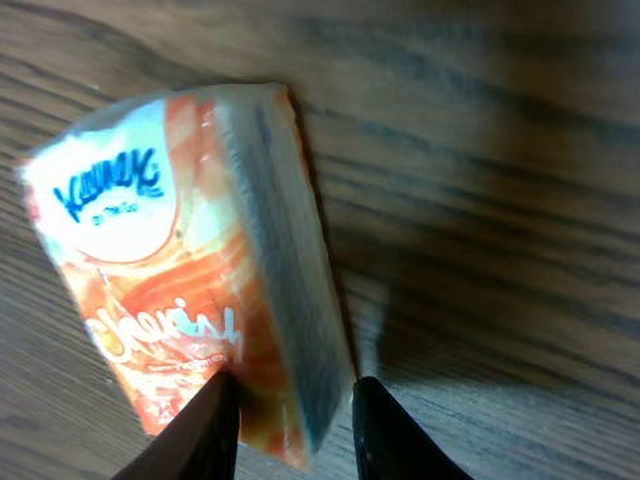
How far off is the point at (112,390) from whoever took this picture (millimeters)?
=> About 143 mm
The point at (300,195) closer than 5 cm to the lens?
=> No
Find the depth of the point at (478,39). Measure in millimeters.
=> About 69 mm
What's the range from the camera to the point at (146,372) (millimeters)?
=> About 92 mm
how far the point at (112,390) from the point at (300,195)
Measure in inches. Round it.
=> About 4 in
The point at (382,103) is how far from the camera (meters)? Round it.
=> About 0.08 m
